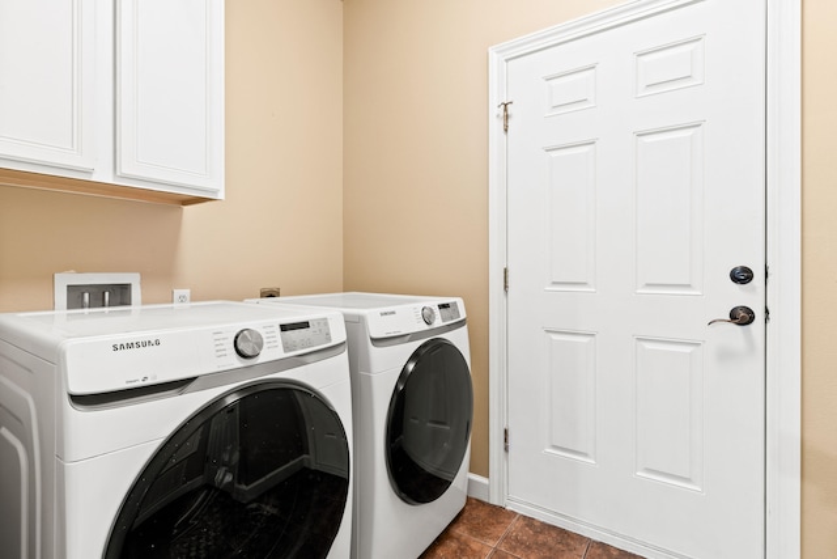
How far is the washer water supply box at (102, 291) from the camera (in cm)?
145.9
